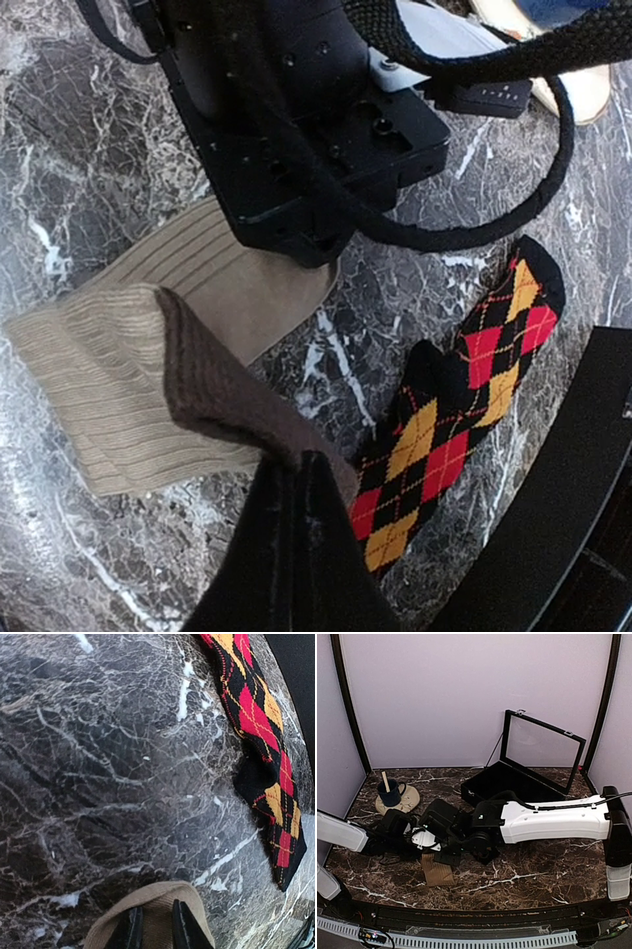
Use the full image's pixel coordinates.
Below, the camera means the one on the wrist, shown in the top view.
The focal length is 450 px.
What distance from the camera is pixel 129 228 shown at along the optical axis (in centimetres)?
19.8

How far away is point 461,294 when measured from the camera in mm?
288

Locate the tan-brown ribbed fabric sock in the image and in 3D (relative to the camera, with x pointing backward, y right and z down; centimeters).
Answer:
[104,382], at (-18.1, -9.2, 2.9)

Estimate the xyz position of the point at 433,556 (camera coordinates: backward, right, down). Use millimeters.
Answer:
(-278, 84, 167)

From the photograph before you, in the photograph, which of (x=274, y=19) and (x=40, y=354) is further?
(x=40, y=354)

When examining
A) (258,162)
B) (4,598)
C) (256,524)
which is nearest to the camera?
(256,524)

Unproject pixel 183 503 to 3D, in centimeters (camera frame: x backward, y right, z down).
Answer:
(-20.7, -6.6, 9.5)

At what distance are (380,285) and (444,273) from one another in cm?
5.1

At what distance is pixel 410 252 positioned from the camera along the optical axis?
269mm

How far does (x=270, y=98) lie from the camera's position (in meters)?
0.10

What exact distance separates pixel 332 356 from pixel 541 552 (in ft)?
0.74

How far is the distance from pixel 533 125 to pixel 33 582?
1.553 feet

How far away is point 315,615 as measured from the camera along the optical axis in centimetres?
5.0

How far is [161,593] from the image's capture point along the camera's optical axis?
0.210 feet

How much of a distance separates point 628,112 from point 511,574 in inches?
19.56

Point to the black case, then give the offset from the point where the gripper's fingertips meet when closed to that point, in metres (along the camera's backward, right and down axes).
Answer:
[576,489], offset (-0.195, 0.207, 0.080)

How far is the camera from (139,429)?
0.19m

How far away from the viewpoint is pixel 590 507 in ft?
0.88

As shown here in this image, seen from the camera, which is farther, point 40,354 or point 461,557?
point 461,557
